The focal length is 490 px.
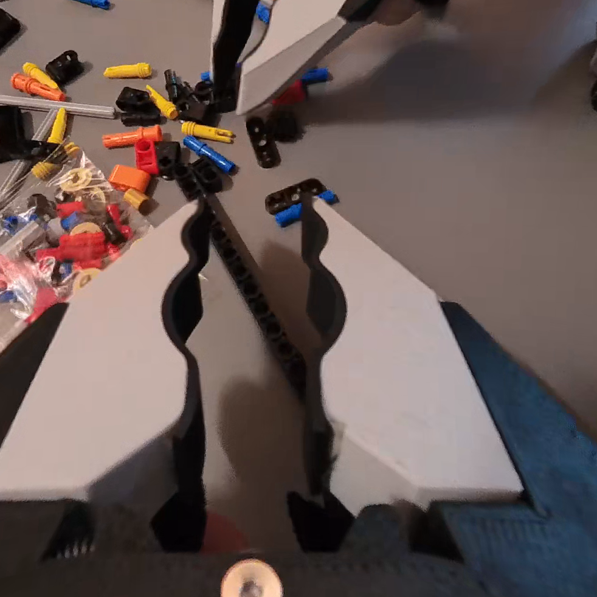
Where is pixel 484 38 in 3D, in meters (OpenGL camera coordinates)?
(0.082, 0.117, -0.218)

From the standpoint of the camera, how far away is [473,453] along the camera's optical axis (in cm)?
7.1

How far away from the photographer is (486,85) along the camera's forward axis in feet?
0.689

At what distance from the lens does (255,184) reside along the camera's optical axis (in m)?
0.192

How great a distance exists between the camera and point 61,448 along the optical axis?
6.7 cm

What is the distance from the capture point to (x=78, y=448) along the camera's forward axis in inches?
2.63

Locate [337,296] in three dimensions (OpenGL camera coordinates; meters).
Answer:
(0.007, 0.001, -0.097)

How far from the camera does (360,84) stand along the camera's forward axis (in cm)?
20.8

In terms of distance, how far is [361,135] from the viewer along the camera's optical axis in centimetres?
20.0

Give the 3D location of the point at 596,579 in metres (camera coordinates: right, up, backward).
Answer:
(0.032, -0.030, -0.060)

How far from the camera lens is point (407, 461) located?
0.228 feet

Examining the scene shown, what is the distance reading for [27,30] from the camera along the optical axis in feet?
0.693
